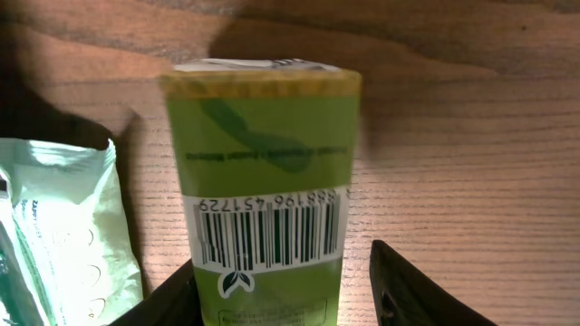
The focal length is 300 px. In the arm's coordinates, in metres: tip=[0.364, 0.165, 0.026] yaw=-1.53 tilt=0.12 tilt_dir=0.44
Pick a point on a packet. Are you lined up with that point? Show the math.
Packet: at (265, 112)
Where the gripper would land: (291, 214)
Offset right in the image ~ -0.003 m
Offset up in the image ~ 0.054 m
Image right, in the arm's axes = (cos(yaw), sin(yaw)) = (cos(-1.53), sin(-1.53)) = (0.041, -0.999)
Image up, in the arm's axes = (-sin(yaw), cos(yaw)) = (0.999, 0.041)
Move = offset right * image right + offset up * image up = -0.003 * (0.041, -0.999) + 0.054 * (0.999, 0.041) = (0.054, 0.005) m
New position = tip + move = (0.364, 0.165) + (0.054, 0.005) = (0.418, 0.170) m
Distance to move = sqrt(0.054**2 + 0.005**2) = 0.054 m
Lined up (within 0.02 m)? 0.054 >= 0.02, so no
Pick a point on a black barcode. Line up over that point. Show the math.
Black barcode: at (270, 238)
Where the gripper would land: (291, 214)
Offset right in the image ~ -0.002 m
Offset up in the image ~ 0.027 m (measured parallel to the ground, though from here the point appears below the landing spot)
Image right, in the arm's axes = (cos(yaw), sin(yaw)) = (cos(-1.53), sin(-1.53)) = (0.041, -0.999)
Image up, in the arm's axes = (-sin(yaw), cos(yaw)) = (0.999, 0.041)
Move = offset right * image right + offset up * image up = -0.002 * (0.041, -0.999) + 0.027 * (0.999, 0.041) = (0.027, 0.003) m
New position = tip + move = (0.364, 0.165) + (0.027, 0.003) = (0.391, 0.168) m
Distance to move = sqrt(0.027**2 + 0.003**2) = 0.027 m
Already lined up (within 0.02 m)? 0.027 >= 0.02, so no
